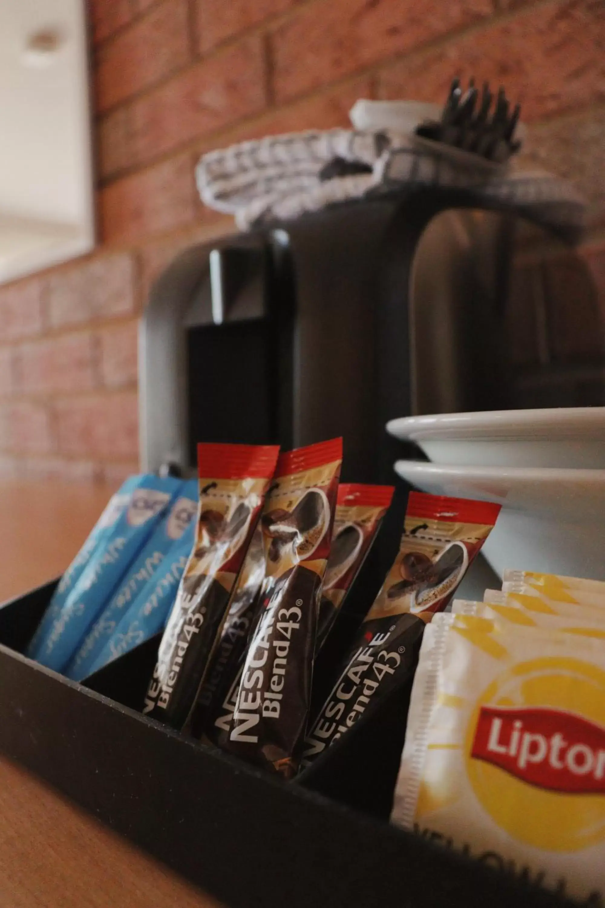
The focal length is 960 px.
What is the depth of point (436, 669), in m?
0.225
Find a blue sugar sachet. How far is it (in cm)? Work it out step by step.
Position in the image: (137, 577)
Edge pixels: (72, 677), (197, 481)
Span in the image = √((197 − 72)² + (677 − 481)²) = 232 px
Actual span ≈ 7.6 cm
Depth = focal length × actual span ÷ span in the image = 960 × 7.6 ÷ 232 = 31.4 cm
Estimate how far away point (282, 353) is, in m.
0.384
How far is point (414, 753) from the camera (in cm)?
21.8
